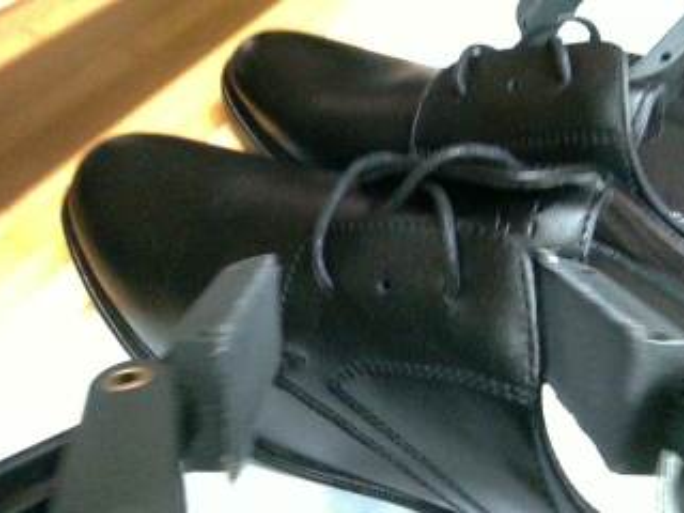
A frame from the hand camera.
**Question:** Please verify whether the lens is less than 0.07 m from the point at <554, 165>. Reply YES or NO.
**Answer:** NO

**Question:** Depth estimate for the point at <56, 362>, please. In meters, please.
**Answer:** The depth is 0.191 m.

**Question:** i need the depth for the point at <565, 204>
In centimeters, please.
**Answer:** That's 10.0 cm.

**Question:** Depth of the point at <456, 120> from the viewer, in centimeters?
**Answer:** About 15.5 cm from the camera.

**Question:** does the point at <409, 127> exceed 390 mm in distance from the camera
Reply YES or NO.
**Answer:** NO

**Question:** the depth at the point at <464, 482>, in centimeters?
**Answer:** It's 11.9 cm away.

